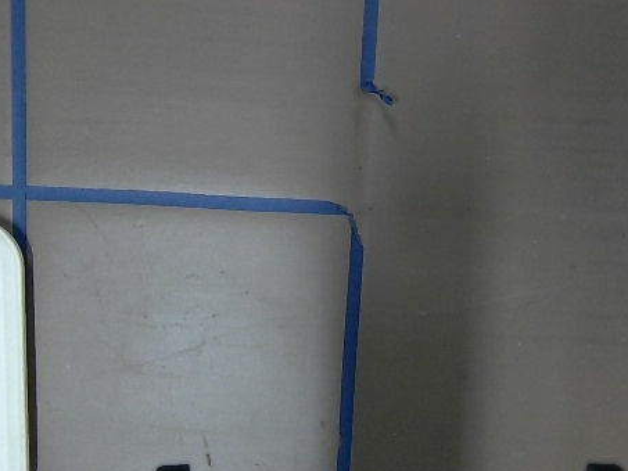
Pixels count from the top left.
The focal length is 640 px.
How far does the camera sit from the point at <197, 297> (centimetres)? -> Around 47.0 cm
Is the point at <617, 6> nearer than 24 cm to the camera or not? Yes or no? -> No
what depth is the point at <363, 431> at
(in centimetres) -> Around 48.0 cm
Please compute the straight-line distance between the point at <363, 431> and the point at <251, 464>. (in centimetres) -> Around 8.8 cm
Would you say the point at <46, 439> sits under 20 cm away from the camera? Yes or no? -> No
